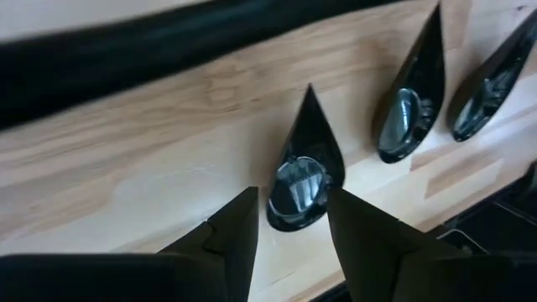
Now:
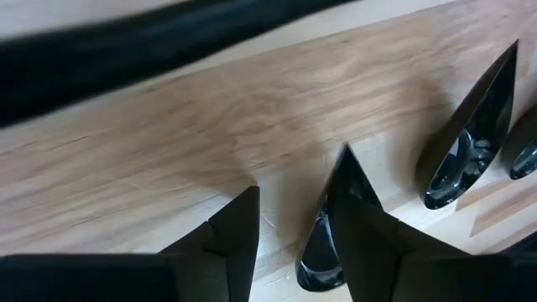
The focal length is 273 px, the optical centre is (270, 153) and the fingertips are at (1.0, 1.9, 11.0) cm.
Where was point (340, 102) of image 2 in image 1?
[302, 54]
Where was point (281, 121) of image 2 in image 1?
[251, 67]
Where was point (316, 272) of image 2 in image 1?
[284, 215]
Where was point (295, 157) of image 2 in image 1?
[264, 102]
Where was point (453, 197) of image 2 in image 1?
[405, 153]
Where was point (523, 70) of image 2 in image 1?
[456, 40]
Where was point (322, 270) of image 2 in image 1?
[289, 213]
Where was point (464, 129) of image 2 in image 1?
[407, 86]
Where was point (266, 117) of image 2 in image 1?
[237, 63]
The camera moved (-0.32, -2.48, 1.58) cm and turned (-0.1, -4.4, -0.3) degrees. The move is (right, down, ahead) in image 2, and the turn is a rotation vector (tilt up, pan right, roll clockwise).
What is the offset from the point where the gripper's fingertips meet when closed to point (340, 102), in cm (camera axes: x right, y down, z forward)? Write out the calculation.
Match in image 1: (302, 54)
Lens distortion: small
Corrected for the turn = (302, 54) rotated by (0.1, 4.4, 0.3) degrees = (324, 52)
Disparity in y = 52 - 102 = -50 px
Pixels from centre = 52 - 153 = -101 px
Depth = (focal length * move down - pixels from centre * move ahead) / disparity = (273 * (-2.48) - (-101) * 1.58) / (-50) = (-677.04 - (-159.58)) / (-50) = -517.46 / (-50) = 10.3 cm
Right of the camera = (x - centre x) * depth / focal length = (340 - 270) * 10.3 / 273 = 2.6 cm
Down from the camera = (y - centre y) * depth / focal length = (102 - 153) * 10.3 / 273 = -1.9 cm
Offset = (right, down, depth) - fingertips = (2.6, -1.9, 10.3) - (1.0, 1.9, 11.0) = (1.6, -3.8, -0.7) cm
Between the fingers? no
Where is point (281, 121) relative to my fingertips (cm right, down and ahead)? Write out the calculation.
Match in image 1: (251, 67)
Lens distortion: small
Corrected for the turn = (251, 67) rotated by (0.1, 4.4, 0.3) degrees = (272, 67)
Disparity in y = 67 - 121 = -54 px
Pixels from centre = 67 - 153 = -86 px
Depth = (focal length * move down - pixels from centre * move ahead) / disparity = (273 * (-2.48) - (-86) * 1.58) / (-54) = (-677.04 - (-135.88)) / (-54) = -541.16 / (-54) = 10.0 cm
Right of the camera = (x - centre x) * depth / focal length = (281 - 270) * 10.0 / 273 = 0.4 cm
Down from the camera = (y - centre y) * depth / focal length = (121 - 153) * 10.0 / 273 = -1.2 cm
Offset = (right, down, depth) - fingertips = (0.4, -1.2, 10.0) - (1.0, 1.9, 11.0) = (-0.6, -3.1, -1.0) cm
Between the fingers? no
